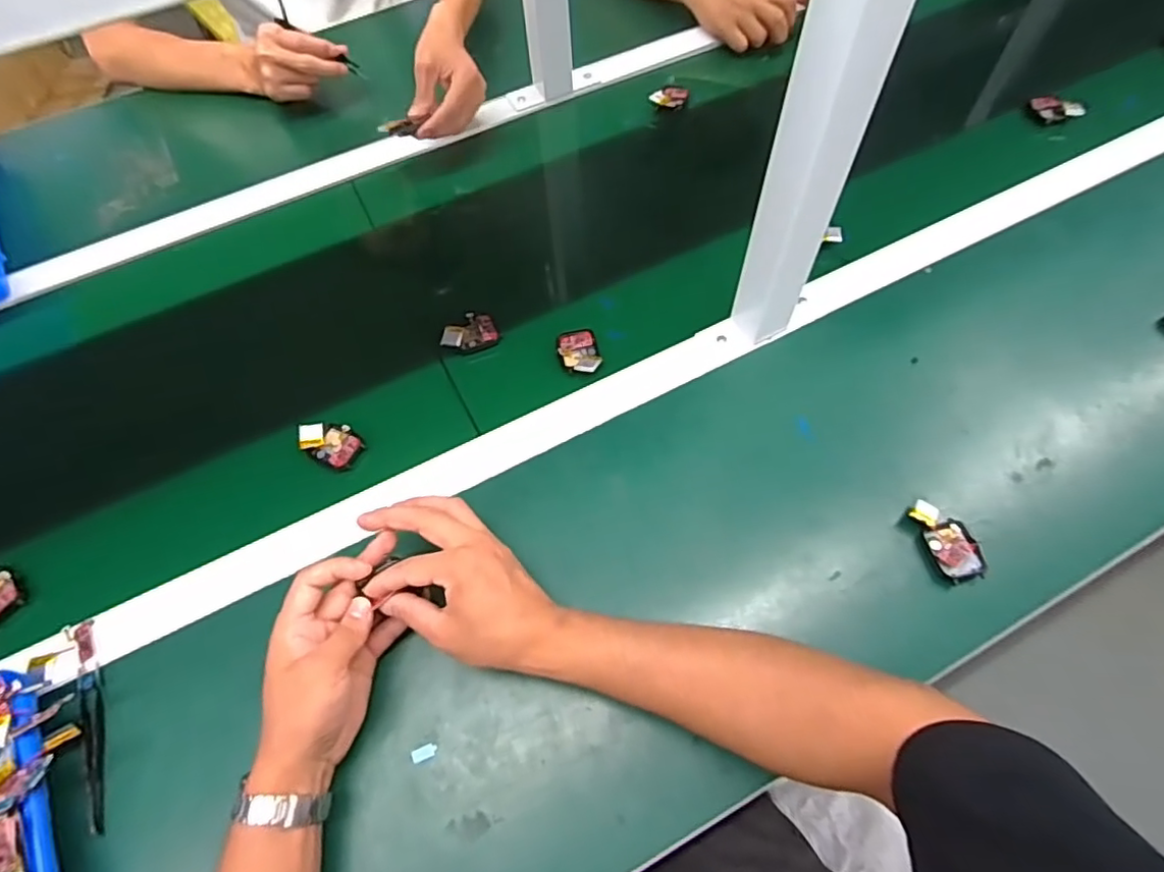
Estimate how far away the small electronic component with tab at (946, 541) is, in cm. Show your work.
Edges: (921, 499), (971, 580)
Actual span across the view: about 7.4 cm
Apparent span = sqrt((971 - 921)^2 + (580 - 499)^2) = 95 px
Focal length: about 610 px
Depth = focal length * actual span / apparent span = 610 * 7.4 / 95 = 47.5 cm
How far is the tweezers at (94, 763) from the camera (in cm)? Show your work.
Edges: (90, 671), (100, 835)
Actual span across the view: about 11.7 cm
Apparent span = sqrt((100 - 90)^2 + (835 - 671)^2) = 164 px
Depth = focal length * actual span / apparent span = 610 * 11.7 / 164 = 43.5 cm
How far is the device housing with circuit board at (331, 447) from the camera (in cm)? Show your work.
Edges: (298, 446), (365, 446)
Actual span across the view: about 5.9 cm
Apparent span = 365 - 298 = 67 px
Depth = focal length * actual span / apparent span = 610 * 5.9 / 67 = 53.7 cm
